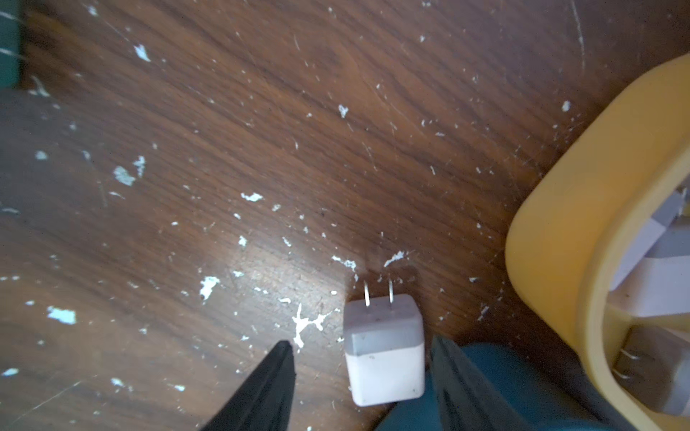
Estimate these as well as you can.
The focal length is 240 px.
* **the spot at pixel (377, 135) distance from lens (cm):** 13.8
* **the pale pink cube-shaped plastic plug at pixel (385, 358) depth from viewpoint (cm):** 12.6
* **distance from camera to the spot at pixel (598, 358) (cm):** 8.9
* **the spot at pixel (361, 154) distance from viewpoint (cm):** 13.9
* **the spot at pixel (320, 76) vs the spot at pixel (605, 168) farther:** spot at pixel (320, 76)
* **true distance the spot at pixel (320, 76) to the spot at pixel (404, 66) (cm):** 4.7
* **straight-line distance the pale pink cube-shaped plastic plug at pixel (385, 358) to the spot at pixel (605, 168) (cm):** 12.6
